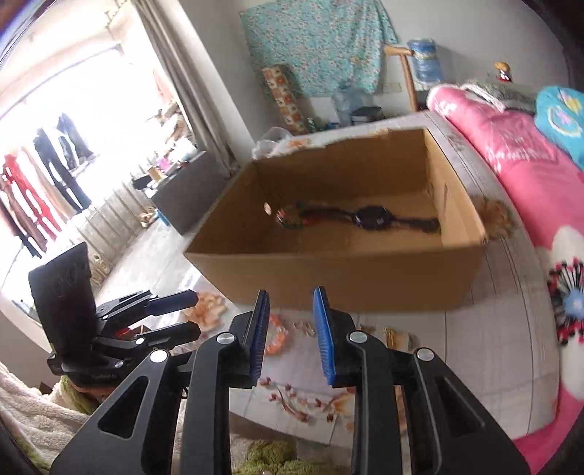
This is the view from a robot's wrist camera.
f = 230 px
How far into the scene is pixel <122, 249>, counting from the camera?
Pixel <122, 249> sits 198 cm from the camera.
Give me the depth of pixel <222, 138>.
Seen from the camera, pixel <222, 138> lies at a depth of 179 cm.
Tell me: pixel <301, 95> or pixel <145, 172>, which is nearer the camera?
Of pixel <301, 95> and pixel <145, 172>, the one in front from the camera's view is pixel <301, 95>.
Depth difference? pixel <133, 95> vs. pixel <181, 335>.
The extra depth of pixel <133, 95> over pixel <181, 335> is 153 cm.
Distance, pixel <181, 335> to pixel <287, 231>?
Taking depth into account, pixel <181, 335> and pixel <287, 231> are 26 cm apart.
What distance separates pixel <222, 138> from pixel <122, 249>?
Going straight from pixel <222, 138> to pixel <122, 249> covers 161 cm.
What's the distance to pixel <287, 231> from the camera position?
From the viewpoint of this photo, pixel <287, 231> is 38 cm away.
